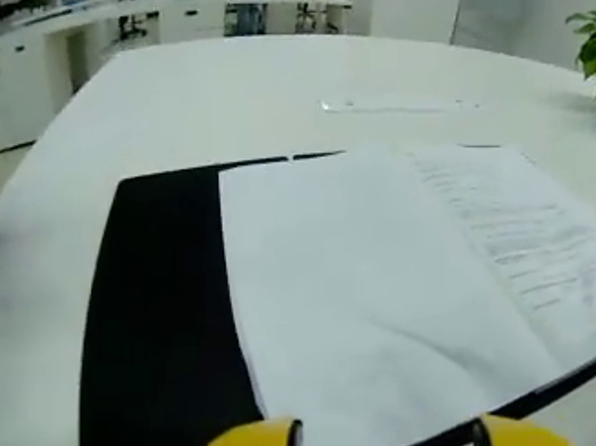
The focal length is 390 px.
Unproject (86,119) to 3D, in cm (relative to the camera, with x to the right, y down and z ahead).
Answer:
(-34.4, -16.4, 53.0)

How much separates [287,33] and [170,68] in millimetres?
4446

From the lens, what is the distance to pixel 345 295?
0.826 feet

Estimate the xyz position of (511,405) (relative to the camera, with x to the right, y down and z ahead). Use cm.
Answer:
(11.9, 10.6, 17.8)

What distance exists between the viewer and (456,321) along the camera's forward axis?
0.227 meters

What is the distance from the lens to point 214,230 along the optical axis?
0.313 metres

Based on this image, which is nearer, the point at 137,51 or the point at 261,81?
the point at 261,81

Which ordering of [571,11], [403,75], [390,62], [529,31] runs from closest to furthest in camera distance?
[403,75]
[390,62]
[571,11]
[529,31]

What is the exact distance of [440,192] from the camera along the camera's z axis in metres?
0.346

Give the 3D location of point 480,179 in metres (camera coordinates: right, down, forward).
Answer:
(0.189, -0.049, 0.369)

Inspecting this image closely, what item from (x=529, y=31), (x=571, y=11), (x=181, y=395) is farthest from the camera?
(x=529, y=31)

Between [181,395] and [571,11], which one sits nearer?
[181,395]

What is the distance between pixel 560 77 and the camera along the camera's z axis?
99.3cm

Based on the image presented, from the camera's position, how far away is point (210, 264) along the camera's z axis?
0.922 feet

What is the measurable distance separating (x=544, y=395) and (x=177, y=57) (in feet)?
2.947

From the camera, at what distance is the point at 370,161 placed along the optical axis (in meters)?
0.392

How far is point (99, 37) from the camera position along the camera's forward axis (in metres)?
2.844

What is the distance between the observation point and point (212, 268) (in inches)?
10.96

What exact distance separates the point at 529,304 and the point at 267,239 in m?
0.204

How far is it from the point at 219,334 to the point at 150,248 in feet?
0.349

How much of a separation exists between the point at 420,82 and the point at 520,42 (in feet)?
8.957

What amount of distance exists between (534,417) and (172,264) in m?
0.270

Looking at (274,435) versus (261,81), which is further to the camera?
(261,81)
